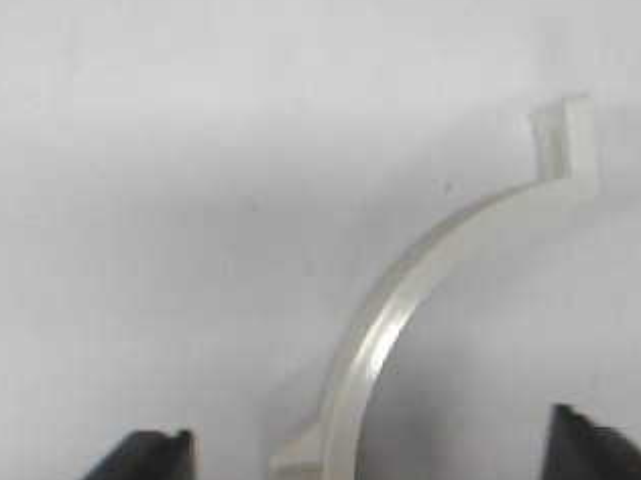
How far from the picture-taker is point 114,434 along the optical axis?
0.207 meters

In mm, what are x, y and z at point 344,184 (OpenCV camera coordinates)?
(5, -12, 213)

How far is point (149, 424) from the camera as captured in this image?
0.208 m

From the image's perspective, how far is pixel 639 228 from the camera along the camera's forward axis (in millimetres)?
219

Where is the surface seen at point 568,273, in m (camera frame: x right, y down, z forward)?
(0.055, 0.007, 0.218)

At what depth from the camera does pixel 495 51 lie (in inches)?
8.51

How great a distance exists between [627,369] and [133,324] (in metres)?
0.108

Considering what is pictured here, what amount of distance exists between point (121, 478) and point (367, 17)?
13.3 centimetres

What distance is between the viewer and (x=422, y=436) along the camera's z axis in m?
0.213

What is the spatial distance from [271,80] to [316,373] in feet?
0.205

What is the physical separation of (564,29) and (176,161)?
0.089 meters

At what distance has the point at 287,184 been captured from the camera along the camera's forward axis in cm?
21.2

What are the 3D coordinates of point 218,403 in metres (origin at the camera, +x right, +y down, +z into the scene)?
(-0.021, 0.034, 0.210)

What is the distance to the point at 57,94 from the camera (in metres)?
0.207

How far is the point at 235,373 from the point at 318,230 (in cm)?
3.5

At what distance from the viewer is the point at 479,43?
0.216 m

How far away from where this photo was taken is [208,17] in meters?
0.210

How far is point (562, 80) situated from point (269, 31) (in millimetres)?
65
